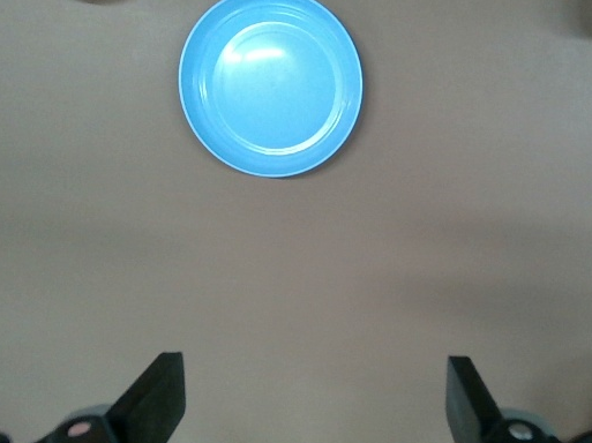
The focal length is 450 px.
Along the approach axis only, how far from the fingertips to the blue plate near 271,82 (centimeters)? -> 35.1
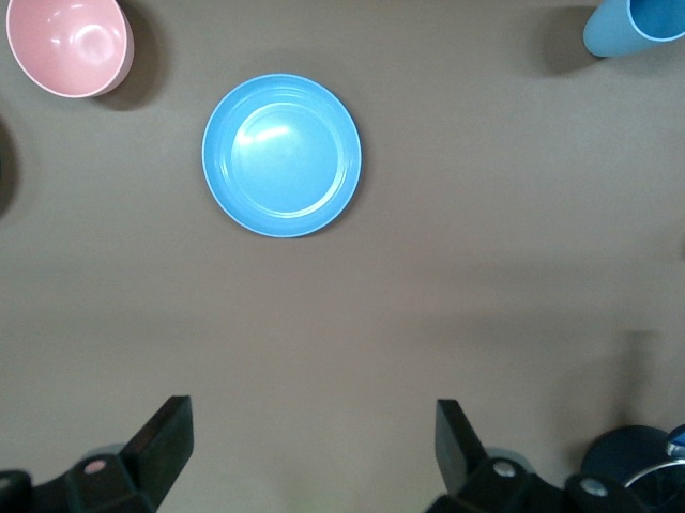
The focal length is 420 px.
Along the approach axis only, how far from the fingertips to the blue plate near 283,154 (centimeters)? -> 38.4
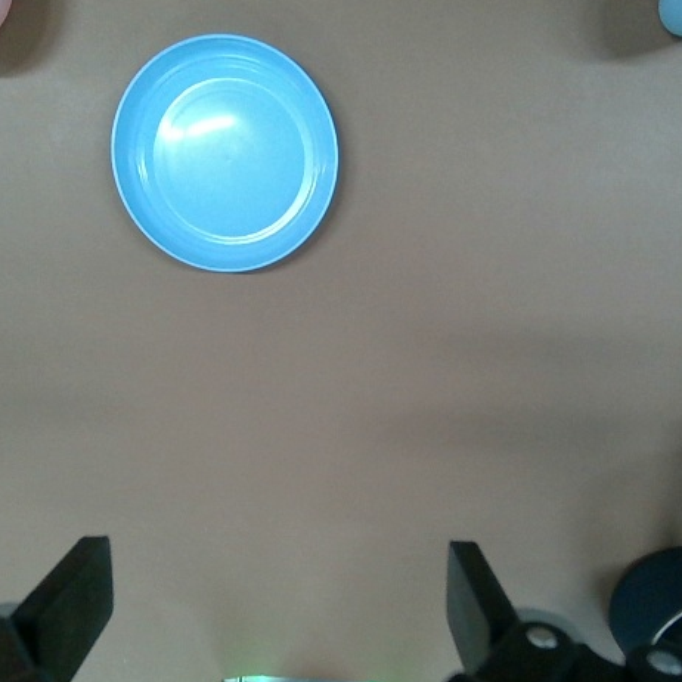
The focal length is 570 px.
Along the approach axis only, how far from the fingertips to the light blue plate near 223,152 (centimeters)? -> 37.2
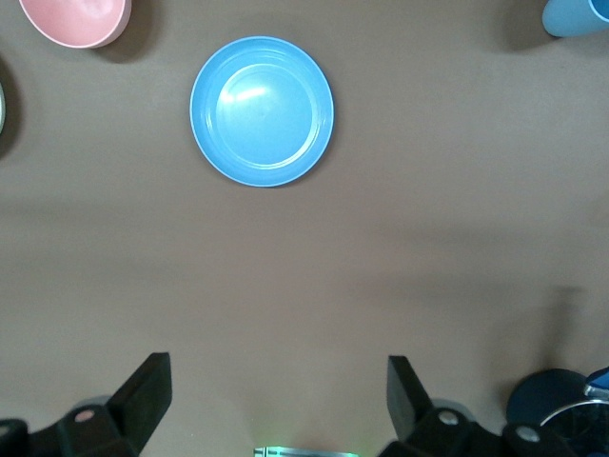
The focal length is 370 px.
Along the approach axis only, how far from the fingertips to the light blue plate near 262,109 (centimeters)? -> 37.9
